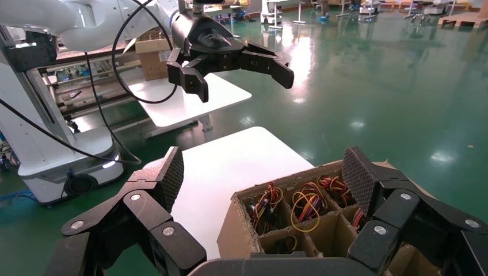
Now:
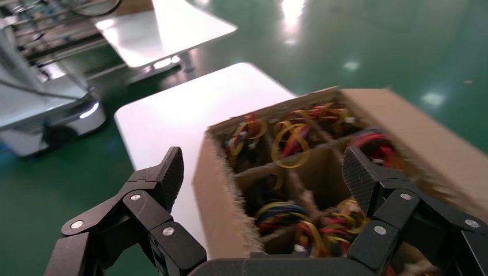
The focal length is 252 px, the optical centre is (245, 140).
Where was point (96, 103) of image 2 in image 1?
[118, 155]
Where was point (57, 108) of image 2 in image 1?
[84, 158]
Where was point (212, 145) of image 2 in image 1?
[239, 208]
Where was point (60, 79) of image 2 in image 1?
[88, 131]
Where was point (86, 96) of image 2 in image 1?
[111, 148]
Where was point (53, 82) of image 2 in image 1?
[82, 134]
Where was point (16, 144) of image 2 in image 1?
[40, 191]
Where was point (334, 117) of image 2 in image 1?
[341, 189]
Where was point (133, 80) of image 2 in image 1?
[152, 134]
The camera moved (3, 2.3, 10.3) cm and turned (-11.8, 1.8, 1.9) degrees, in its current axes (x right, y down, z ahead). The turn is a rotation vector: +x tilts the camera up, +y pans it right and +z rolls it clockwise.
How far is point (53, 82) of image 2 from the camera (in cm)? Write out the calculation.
Match in image 1: (82, 134)
Lens distortion: small
Corrected for the turn = (82, 134) rotated by (11.8, -1.8, -1.9) degrees = (65, 86)
Shift in x = 65 - 53 = 12 px
Pixels from centre = 65 - 245 = -180 px
Depth = (focal length × move right - pixels from centre × move ahead) / shift = (252 × 3 - (-180) × 10.3) / 12 = (756 - (-1854)) / 12 = 2610 / 12 = 217.5 cm
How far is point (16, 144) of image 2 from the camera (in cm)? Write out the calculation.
Match in image 1: (40, 191)
Lens distortion: small
Corrected for the turn = (40, 191) rotated by (11.8, -1.8, -1.9) degrees = (32, 146)
Shift in x = 32 - 16 = 16 px
Pixels from centre = 32 - 245 = -213 px
Depth = (focal length × move right - pixels from centre × move ahead) / shift = (252 × 3 - (-213) × 10.3) / 16 = (756 - (-2193.9)) / 16 = 2949.9 / 16 = 184.4 cm
